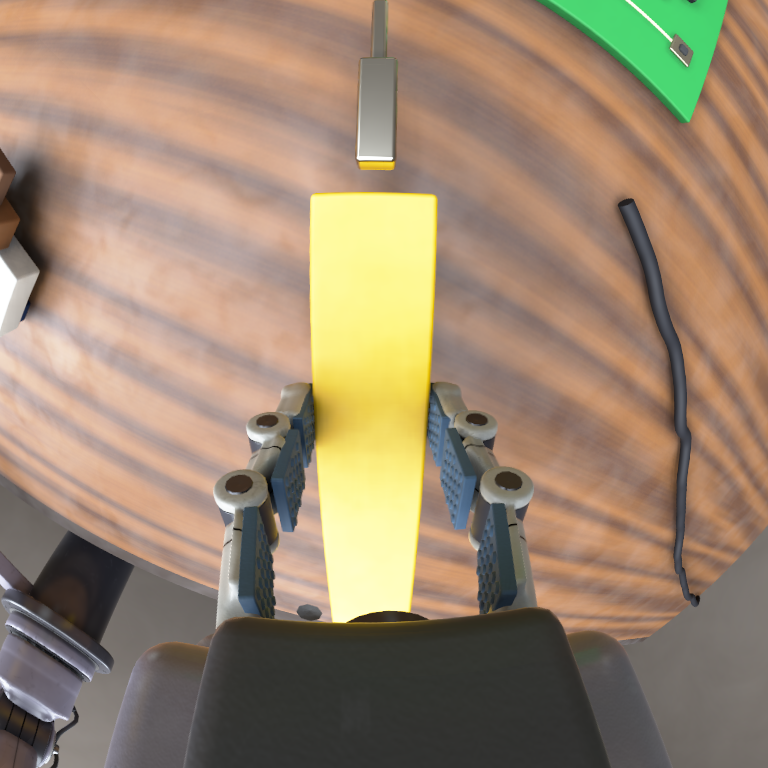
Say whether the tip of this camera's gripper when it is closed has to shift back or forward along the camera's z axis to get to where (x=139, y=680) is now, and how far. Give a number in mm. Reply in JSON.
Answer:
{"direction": "back", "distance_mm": 107}

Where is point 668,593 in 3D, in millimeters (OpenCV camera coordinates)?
(489, 360, 437)

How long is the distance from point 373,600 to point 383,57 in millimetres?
257

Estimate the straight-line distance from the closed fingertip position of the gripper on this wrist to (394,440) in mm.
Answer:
13

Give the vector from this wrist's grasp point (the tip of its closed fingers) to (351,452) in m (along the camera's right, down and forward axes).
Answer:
(-0.009, 0.011, 0.009)

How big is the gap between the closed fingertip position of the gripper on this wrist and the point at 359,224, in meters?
0.07

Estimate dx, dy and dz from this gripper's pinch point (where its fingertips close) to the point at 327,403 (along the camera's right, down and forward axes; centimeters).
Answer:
(-1.7, -1.0, 0.3)

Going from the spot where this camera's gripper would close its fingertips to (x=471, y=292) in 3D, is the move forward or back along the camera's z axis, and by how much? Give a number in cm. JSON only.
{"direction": "forward", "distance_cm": 7.2}

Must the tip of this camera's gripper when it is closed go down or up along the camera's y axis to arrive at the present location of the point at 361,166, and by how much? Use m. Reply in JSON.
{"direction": "up", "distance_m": 0.105}

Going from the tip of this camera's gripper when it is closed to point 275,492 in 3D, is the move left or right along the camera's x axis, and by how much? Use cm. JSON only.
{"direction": "left", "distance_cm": 2.5}

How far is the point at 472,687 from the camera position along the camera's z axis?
0.068 feet

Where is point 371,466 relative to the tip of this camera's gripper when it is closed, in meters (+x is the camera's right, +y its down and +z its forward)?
(-0.001, 0.017, 0.011)

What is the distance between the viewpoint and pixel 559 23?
132mm

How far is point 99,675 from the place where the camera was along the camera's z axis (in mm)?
829

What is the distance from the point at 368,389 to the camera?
5.51 inches

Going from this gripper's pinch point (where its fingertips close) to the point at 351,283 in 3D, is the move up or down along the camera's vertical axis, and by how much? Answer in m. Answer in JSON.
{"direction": "up", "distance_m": 0.052}

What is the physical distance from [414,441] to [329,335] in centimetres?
5.3

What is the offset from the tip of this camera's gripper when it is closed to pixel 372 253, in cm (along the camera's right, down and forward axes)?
(0.1, -6.2, -1.5)

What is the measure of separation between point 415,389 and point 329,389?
0.106ft

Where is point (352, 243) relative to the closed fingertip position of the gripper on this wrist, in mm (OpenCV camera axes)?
(-6, -66, -16)
